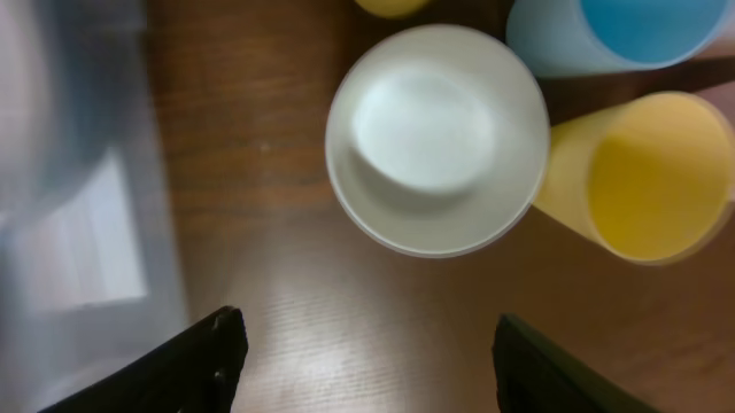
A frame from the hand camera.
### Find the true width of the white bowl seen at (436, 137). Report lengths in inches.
About 4.6in

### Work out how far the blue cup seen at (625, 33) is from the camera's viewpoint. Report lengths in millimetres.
About 183mm

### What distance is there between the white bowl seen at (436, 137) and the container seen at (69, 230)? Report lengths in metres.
About 0.235m

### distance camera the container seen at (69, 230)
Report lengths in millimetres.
About 226mm

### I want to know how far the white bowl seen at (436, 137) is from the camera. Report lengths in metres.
About 0.239m

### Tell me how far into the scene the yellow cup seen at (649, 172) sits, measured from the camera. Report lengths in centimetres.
About 19.8cm

